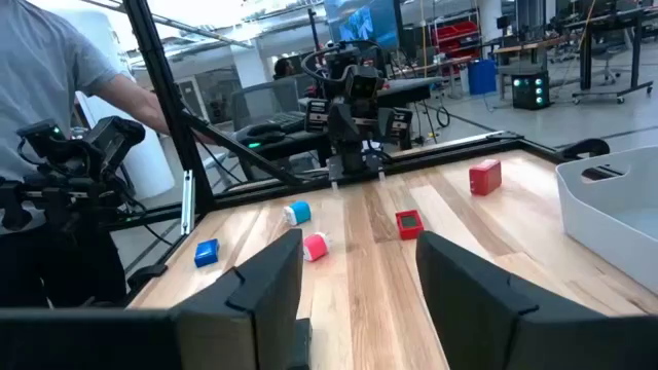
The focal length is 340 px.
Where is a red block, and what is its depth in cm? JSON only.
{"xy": [485, 175], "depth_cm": 54.8}
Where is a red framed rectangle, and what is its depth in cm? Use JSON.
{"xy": [409, 232], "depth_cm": 47.8}
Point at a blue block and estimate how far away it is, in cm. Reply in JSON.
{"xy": [207, 256], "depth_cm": 53.7}
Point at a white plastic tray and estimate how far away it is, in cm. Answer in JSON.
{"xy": [611, 205], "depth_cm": 41.7}
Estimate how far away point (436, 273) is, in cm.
9.1
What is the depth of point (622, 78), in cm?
446.6
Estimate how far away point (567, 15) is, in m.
4.349
